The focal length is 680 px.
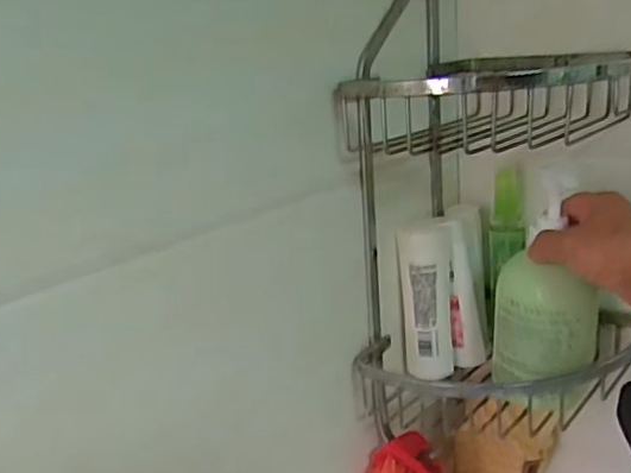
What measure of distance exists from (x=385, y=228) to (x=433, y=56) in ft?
0.519

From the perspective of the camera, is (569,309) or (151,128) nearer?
(151,128)

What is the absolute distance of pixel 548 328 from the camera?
1.680ft

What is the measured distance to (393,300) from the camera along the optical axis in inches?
24.16

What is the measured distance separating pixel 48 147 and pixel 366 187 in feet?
0.829

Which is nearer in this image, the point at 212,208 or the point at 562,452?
the point at 212,208

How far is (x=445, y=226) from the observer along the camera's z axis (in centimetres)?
59.4

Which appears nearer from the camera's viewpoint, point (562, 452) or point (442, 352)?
point (442, 352)

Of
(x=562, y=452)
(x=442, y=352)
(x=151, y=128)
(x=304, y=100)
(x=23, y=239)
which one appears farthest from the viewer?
(x=562, y=452)

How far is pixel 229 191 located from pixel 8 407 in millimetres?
187

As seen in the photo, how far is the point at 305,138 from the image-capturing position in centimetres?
49.7

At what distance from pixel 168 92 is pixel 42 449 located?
8.62 inches

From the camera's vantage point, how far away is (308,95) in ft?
1.623

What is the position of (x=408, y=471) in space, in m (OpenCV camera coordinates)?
(0.079, 0.199, 0.574)

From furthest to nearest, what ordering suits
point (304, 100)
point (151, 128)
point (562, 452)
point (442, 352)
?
point (562, 452), point (442, 352), point (304, 100), point (151, 128)

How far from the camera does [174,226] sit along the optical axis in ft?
1.421

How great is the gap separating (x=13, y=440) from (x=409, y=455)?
12.98 inches

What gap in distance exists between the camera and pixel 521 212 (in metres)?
0.605

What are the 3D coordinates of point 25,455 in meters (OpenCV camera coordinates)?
(-0.153, 0.116, 0.367)

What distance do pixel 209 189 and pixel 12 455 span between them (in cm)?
19.2

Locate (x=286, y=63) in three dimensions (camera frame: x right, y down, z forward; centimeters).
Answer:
(-2.0, -12.1, 47.9)

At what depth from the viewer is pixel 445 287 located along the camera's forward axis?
0.594 meters

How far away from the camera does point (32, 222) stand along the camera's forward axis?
367mm
